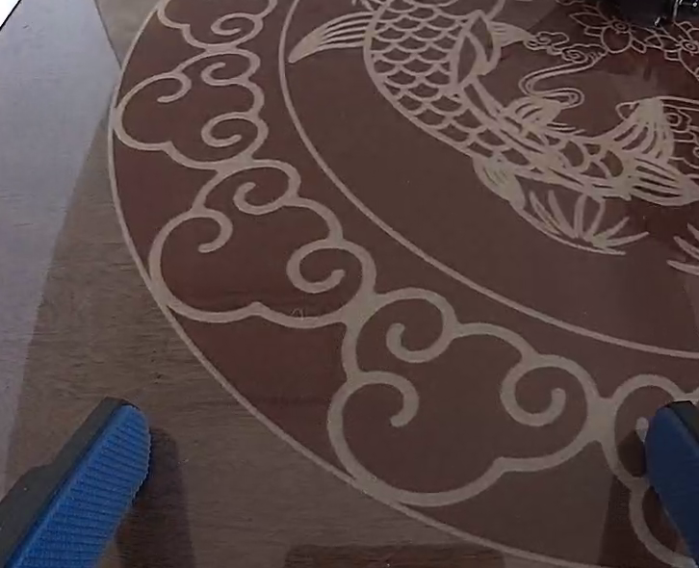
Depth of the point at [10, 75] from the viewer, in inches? Approximately 7.5 in.
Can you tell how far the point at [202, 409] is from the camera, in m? Approximately 0.124 m.
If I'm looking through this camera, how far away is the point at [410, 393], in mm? Approximately 123 mm.
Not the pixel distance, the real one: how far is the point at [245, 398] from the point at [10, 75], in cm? Approximately 16.3 cm.
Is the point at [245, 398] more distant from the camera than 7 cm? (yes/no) Yes.
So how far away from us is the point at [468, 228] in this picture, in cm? Approximately 14.3 cm.
